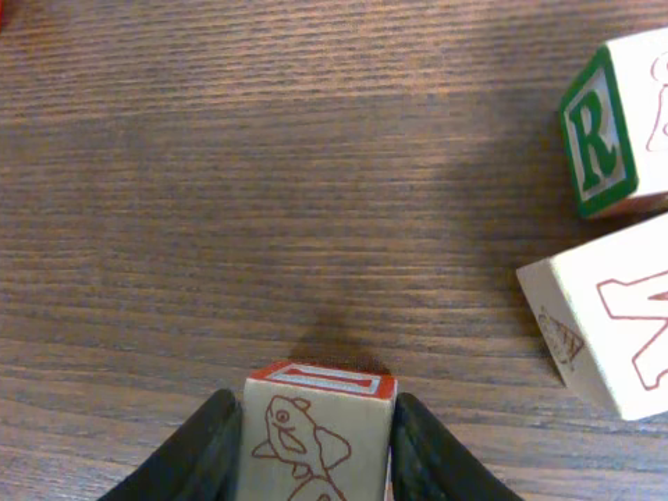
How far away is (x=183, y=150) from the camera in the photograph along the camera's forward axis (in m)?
0.133

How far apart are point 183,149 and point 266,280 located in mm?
48

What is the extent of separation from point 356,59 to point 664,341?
9.9cm

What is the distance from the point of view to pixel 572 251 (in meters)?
0.084

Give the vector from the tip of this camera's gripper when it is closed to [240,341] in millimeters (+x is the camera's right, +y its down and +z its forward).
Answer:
(-21, -10, 28)

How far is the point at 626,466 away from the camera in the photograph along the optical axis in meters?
0.105

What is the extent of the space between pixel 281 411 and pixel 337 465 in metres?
0.014

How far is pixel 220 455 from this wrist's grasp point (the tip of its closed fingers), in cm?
2.3

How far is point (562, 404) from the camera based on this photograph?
0.108m

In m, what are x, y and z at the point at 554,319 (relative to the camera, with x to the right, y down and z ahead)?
(0.045, 0.014, 0.094)

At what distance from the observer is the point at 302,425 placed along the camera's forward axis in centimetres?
8.4

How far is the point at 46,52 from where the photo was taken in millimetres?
147

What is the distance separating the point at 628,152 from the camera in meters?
0.086

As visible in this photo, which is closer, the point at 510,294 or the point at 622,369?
the point at 622,369

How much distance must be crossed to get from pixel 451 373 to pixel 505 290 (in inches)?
0.97

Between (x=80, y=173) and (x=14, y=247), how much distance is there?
3.2cm

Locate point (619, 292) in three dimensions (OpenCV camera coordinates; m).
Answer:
(0.051, 0.008, 0.082)

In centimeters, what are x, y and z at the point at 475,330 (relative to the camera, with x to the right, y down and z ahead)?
(3.5, 2.0, 11.4)

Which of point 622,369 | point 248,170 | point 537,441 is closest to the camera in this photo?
point 622,369

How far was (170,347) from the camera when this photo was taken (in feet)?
0.414

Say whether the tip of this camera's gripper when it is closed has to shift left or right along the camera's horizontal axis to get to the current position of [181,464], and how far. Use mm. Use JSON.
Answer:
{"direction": "left", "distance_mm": 17}

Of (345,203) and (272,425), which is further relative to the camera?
(345,203)

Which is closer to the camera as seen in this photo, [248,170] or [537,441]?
[537,441]

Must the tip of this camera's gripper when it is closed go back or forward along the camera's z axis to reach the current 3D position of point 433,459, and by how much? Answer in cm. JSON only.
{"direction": "back", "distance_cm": 2.9}

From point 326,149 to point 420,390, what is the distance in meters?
0.068

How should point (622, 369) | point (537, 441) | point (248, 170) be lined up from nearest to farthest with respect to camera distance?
1. point (622, 369)
2. point (537, 441)
3. point (248, 170)

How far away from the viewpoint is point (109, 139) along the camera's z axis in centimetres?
13.8
